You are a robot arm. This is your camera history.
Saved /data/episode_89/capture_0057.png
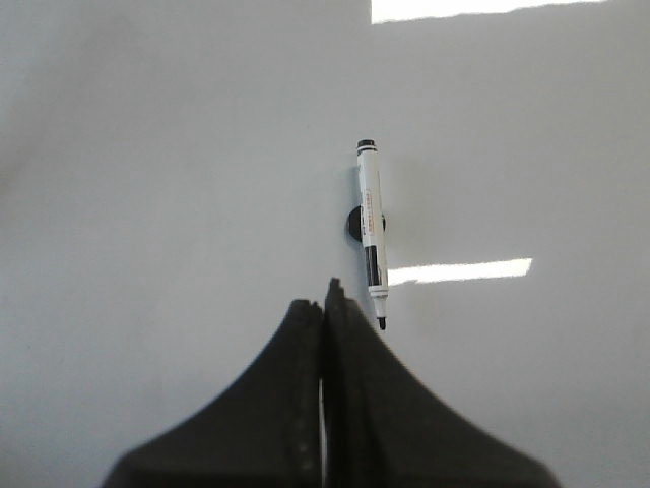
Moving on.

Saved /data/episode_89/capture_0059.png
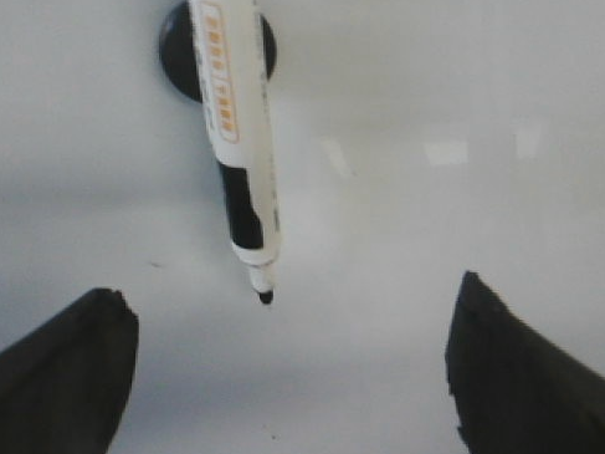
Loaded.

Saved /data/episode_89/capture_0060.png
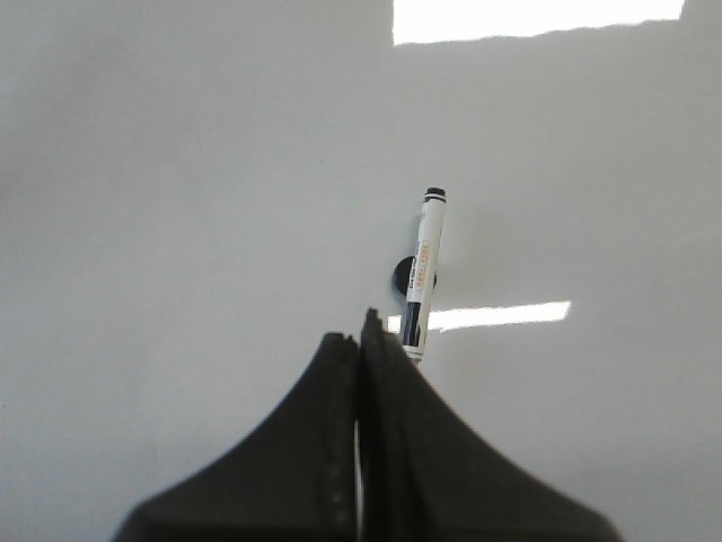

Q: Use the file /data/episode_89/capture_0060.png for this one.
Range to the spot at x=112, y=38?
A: 42.6 centimeters
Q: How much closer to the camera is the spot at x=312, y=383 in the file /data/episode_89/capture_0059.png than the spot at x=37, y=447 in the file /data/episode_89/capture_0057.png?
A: 9.1 centimeters
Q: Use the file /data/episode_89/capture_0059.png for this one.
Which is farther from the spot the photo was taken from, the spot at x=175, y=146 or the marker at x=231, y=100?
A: the spot at x=175, y=146
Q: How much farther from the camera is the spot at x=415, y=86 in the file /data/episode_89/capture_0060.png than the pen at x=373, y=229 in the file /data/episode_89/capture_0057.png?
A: 6.3 centimeters
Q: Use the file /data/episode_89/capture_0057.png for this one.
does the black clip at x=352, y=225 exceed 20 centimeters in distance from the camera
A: yes
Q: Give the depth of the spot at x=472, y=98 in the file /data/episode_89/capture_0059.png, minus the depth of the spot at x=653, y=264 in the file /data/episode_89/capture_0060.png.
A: -21.2 centimeters
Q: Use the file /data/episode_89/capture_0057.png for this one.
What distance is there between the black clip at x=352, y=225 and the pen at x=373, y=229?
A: 2.7 centimeters
